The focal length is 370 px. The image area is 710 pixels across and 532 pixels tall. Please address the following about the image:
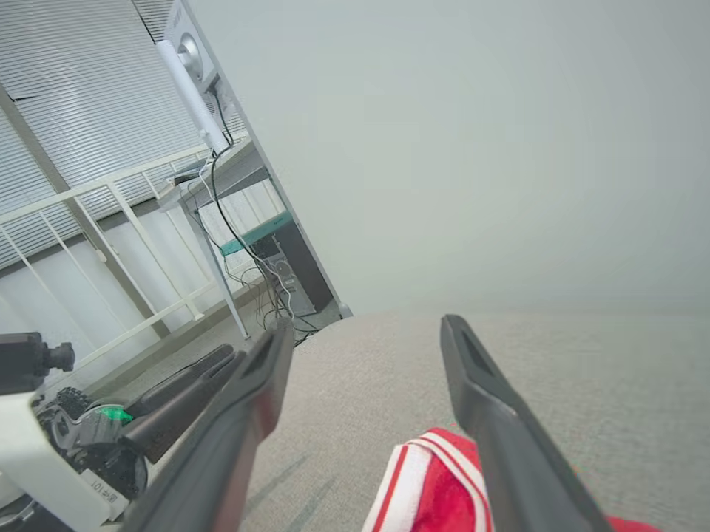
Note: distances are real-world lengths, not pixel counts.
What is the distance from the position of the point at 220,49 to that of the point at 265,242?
3.237 feet

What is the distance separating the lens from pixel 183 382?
0.897 feet

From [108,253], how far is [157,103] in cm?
98.0

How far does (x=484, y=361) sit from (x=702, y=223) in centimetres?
55.8

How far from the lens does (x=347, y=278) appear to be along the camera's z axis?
39.82 inches

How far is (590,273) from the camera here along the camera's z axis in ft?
1.888

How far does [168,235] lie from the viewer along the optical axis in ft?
8.291

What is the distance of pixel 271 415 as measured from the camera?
0.263ft

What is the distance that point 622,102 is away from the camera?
17.99 inches

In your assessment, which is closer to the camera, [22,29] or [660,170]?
[660,170]

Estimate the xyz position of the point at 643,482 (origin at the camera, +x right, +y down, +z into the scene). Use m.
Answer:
(0.157, 0.117, 0.182)

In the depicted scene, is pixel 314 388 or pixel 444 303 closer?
pixel 314 388

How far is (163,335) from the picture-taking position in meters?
2.533

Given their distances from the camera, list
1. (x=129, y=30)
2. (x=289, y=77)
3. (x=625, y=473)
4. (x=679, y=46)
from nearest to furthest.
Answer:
1. (x=625, y=473)
2. (x=679, y=46)
3. (x=289, y=77)
4. (x=129, y=30)

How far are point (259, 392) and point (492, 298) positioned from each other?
71.3 cm

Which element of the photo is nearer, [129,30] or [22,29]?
[22,29]

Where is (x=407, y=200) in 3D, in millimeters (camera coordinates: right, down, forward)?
(106, -132, 754)

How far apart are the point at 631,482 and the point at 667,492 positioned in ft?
0.053

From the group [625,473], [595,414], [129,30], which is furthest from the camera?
[129,30]

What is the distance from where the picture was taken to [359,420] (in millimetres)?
339

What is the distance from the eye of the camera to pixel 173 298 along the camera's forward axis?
2599 millimetres

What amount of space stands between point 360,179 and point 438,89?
0.257 meters

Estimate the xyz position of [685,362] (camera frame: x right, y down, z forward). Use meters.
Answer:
(0.239, 0.069, 0.248)
